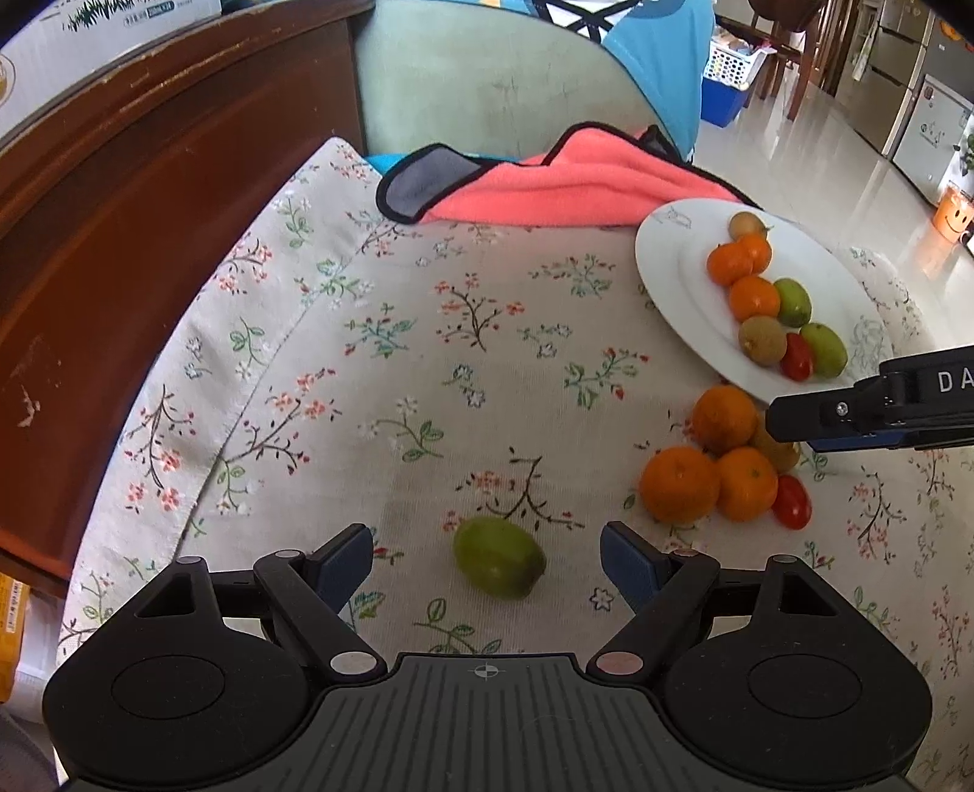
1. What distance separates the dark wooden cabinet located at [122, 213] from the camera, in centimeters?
14.8 cm.
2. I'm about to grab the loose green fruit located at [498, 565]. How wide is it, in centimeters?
3.5 cm.
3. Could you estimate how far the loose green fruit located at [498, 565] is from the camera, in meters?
0.154 m.
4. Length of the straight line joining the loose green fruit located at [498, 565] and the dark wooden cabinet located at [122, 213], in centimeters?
23.4 cm.
